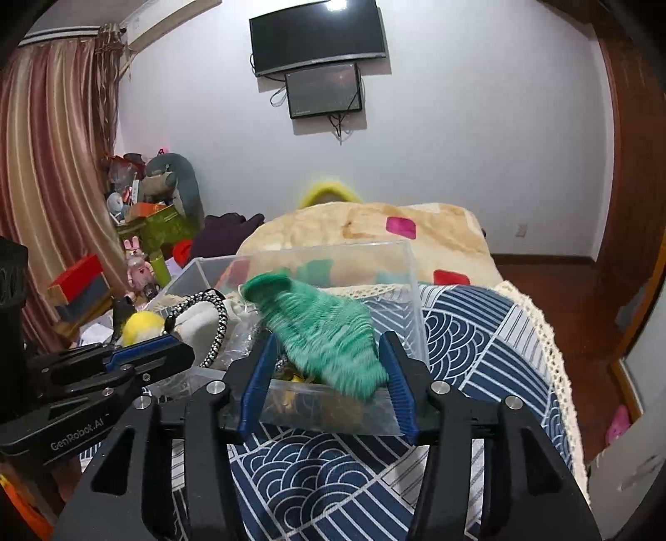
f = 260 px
Input: Of the green knitted sock at (327, 335) or the yellow plush ball, which would a left-moving sweep hit last?
Output: the yellow plush ball
Input: With the gripper at the image centre, which of its sides is more likely to bump the yellow plush ball, left or right?
Output: left
